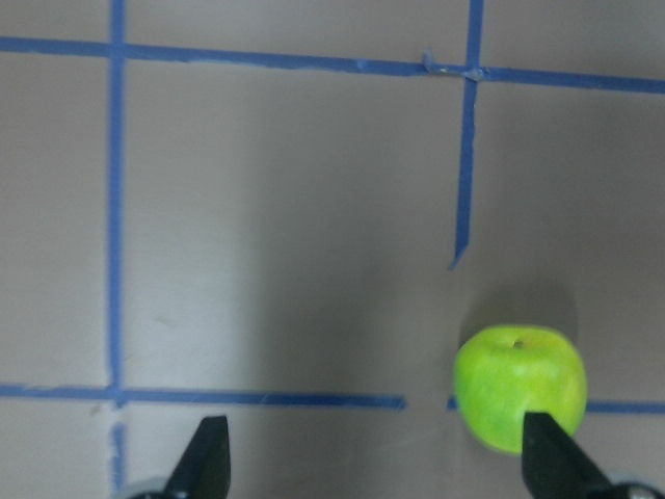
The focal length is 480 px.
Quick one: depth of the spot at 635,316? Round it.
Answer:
approx. 35cm
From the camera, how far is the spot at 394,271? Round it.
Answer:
approx. 34cm
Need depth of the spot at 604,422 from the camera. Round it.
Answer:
approx. 36cm
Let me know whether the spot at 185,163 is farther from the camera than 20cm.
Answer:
yep
